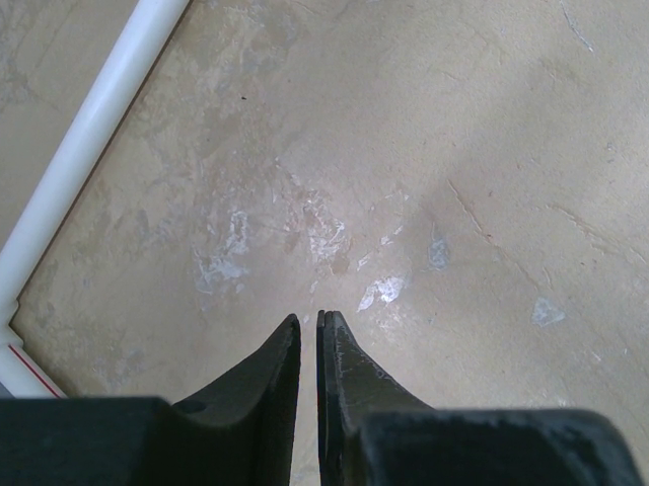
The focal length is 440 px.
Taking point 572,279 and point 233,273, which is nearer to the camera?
point 572,279

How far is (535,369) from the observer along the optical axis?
9.86 inches

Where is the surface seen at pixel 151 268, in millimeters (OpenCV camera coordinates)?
(-130, 19, 330)

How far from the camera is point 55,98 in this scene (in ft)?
1.144

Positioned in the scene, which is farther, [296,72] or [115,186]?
[115,186]

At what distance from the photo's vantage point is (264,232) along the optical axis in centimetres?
29.9

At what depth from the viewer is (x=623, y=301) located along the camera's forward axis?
23.4 cm

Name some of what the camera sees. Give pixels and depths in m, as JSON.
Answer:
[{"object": "white pipe", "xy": [75, 163], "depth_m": 0.320}]

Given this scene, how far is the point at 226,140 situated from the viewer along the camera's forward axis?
11.97 inches

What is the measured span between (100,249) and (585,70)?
0.351 m

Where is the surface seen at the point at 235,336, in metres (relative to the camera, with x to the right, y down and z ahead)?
(-0.063, 0.067, 0.312)

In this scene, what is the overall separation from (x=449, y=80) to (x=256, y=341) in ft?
0.696

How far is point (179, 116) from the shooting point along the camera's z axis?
0.314 metres

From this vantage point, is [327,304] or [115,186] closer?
[327,304]

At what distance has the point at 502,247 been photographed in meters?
0.252

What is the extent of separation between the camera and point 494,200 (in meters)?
0.252

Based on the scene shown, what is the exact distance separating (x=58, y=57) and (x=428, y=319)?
1.125ft

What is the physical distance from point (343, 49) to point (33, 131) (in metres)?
0.263
